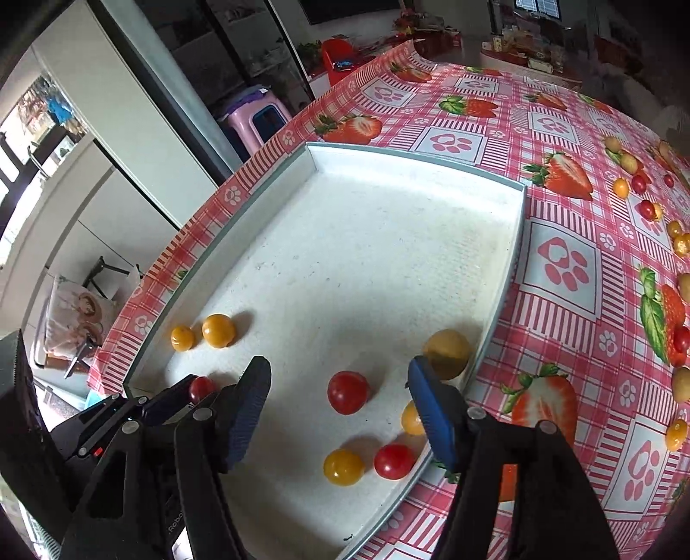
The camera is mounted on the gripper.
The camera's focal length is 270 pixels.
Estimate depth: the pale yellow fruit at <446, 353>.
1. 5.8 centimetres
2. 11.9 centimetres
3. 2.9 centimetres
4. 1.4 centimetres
2
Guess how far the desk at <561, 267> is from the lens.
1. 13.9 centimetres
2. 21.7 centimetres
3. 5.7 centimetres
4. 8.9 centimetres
1
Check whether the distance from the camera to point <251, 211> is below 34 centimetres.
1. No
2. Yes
2
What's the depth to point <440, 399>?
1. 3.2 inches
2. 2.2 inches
1
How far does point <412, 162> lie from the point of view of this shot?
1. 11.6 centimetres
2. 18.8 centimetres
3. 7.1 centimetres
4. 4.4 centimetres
2
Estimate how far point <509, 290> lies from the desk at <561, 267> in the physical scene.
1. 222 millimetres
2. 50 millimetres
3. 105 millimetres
2
